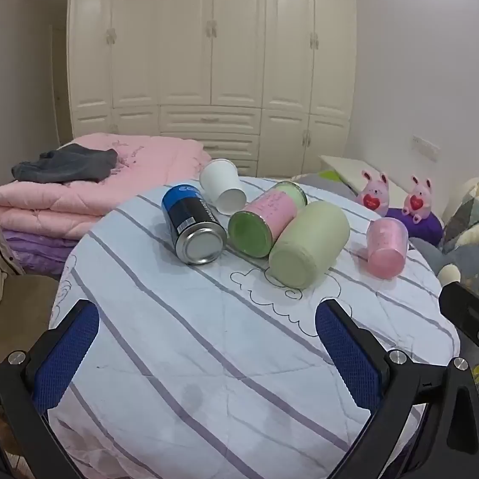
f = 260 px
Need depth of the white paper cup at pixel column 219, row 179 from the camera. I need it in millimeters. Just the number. 428
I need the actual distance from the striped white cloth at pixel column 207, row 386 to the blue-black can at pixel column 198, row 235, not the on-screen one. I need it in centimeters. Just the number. 16.7
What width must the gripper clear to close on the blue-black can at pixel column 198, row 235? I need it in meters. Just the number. 0.059
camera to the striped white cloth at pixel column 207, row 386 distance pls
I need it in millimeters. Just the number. 187
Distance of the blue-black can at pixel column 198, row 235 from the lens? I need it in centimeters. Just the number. 30.1
